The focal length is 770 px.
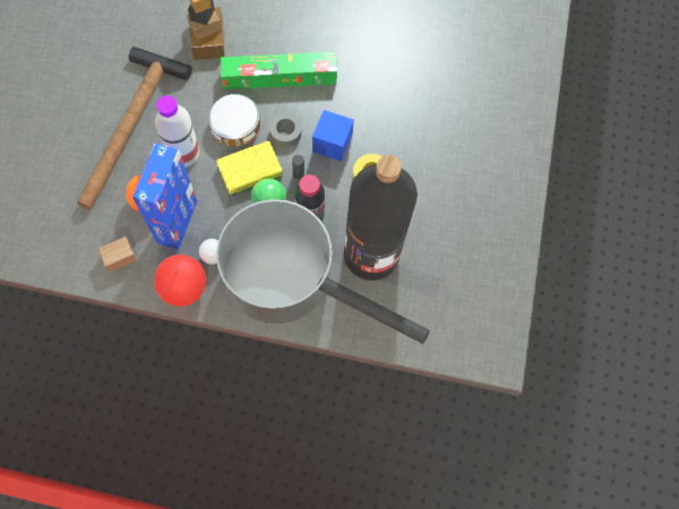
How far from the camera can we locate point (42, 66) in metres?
1.33

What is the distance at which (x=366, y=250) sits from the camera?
109.1 cm

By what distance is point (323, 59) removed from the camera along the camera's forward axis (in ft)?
4.26

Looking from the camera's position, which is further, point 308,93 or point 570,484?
point 570,484

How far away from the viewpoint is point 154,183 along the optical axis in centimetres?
105.6

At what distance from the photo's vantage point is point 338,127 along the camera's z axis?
124.1 cm

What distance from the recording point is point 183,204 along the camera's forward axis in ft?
3.85

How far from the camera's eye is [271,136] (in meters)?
1.28

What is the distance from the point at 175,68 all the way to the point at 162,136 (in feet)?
0.61

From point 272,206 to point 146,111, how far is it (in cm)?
32.0

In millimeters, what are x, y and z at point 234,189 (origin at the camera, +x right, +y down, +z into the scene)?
(-170, -106, 1233)

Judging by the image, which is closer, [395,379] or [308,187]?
[308,187]

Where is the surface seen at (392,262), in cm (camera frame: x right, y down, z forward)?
(7.9, 1.3, 115.7)

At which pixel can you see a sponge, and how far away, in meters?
[249,167], 1.244 meters

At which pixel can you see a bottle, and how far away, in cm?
(378,218), 98.5 cm

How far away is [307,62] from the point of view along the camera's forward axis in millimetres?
1295

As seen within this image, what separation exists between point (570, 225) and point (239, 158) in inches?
44.17

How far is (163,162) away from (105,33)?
429 millimetres

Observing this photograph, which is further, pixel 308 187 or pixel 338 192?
pixel 338 192
